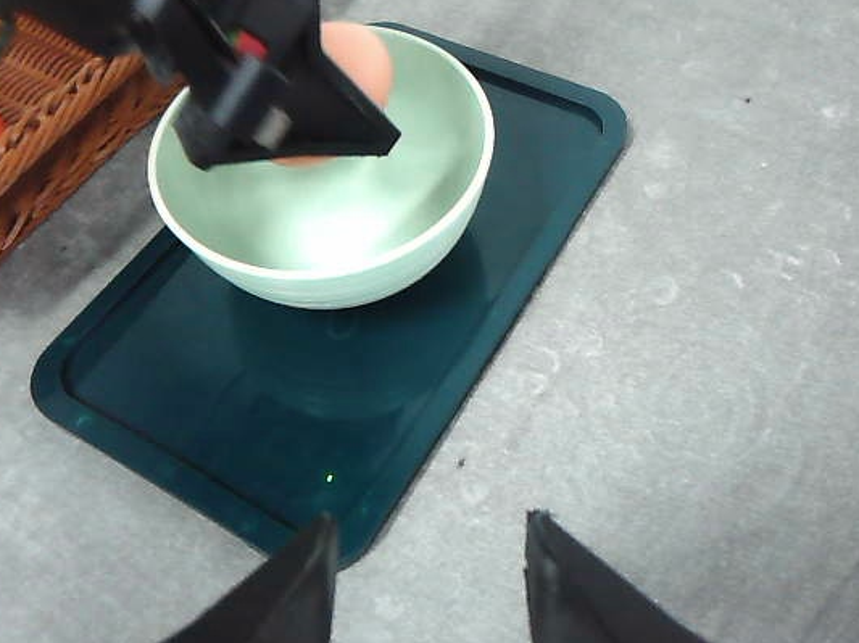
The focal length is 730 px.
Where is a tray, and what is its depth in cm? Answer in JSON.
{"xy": [273, 414], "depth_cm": 29.2}
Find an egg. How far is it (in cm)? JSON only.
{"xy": [352, 44], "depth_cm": 29.0}
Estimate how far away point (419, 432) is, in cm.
28.3
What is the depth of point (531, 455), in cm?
28.2
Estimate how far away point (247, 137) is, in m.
0.228
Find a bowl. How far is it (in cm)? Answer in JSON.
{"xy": [340, 232], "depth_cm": 32.8}
